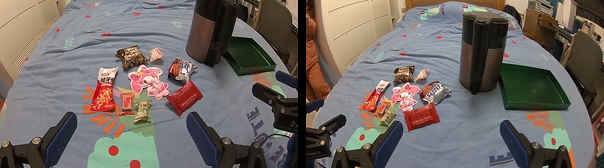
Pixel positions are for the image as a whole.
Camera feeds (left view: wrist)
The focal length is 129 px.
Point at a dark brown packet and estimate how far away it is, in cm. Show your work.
Location: (131, 57)
Edge pixels: (128, 47), (135, 66)
Apparent span = √((135 − 128)² + (66 − 47)²) = 20 px
Real span ≈ 6.4 cm
Distance = focal length × real span ÷ apparent span = 129 × 6.4 ÷ 20 = 41.3 cm
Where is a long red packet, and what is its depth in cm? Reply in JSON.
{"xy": [104, 90], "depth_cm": 33.2}
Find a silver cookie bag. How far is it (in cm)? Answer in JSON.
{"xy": [182, 70], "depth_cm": 32.4}
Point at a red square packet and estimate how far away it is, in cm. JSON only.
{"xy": [184, 97], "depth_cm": 28.0}
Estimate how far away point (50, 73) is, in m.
0.409
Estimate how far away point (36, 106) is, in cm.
31.5
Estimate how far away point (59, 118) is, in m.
0.286
